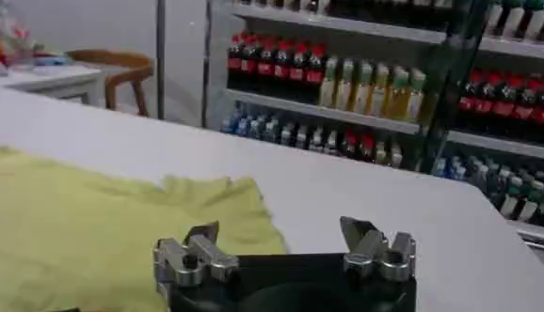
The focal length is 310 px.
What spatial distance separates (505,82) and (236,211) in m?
1.299

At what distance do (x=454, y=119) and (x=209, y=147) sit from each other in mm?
993

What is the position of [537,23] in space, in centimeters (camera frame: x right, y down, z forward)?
(95.2, -47.6, 110.7)

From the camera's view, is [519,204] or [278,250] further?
[519,204]

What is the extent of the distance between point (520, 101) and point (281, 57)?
95.8cm

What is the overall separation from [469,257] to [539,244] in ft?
3.941

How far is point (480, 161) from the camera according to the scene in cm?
136.1

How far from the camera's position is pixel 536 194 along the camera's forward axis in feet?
4.126

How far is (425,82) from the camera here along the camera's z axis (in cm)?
126.7

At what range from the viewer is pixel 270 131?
4.769 feet

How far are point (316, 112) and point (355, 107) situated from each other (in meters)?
0.165

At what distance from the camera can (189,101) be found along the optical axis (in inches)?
85.02

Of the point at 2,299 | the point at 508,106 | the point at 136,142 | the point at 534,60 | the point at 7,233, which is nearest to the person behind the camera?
the point at 2,299

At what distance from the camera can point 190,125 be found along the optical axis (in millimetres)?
2222

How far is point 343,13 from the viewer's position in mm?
1270

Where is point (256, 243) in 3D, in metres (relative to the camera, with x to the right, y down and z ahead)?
(-0.019, 0.106, 0.373)

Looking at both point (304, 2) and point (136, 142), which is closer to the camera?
point (136, 142)

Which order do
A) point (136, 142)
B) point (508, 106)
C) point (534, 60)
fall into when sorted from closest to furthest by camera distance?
point (136, 142) < point (508, 106) < point (534, 60)

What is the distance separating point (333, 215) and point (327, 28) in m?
1.344

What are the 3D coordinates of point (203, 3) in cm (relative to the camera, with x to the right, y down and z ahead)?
(-41.6, -92.8, 190.4)

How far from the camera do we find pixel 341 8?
49.96 inches

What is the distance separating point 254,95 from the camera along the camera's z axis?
138.7 centimetres

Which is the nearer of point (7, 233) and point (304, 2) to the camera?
point (7, 233)
